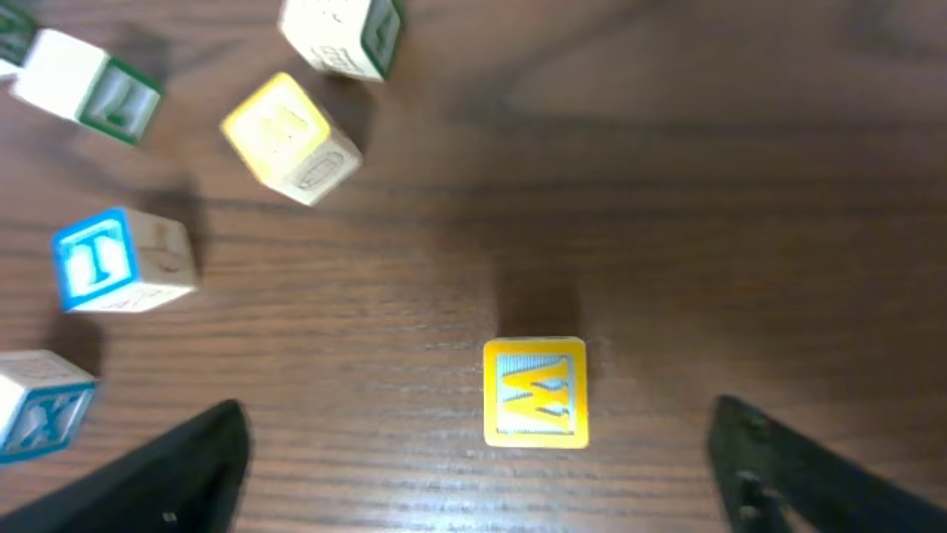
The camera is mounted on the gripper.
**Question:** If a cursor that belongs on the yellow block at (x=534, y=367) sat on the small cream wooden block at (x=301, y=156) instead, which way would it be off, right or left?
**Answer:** left

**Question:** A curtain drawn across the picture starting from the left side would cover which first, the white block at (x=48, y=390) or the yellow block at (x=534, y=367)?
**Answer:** the white block

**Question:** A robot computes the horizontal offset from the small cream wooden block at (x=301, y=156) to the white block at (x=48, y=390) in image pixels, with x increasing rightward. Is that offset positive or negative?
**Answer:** negative

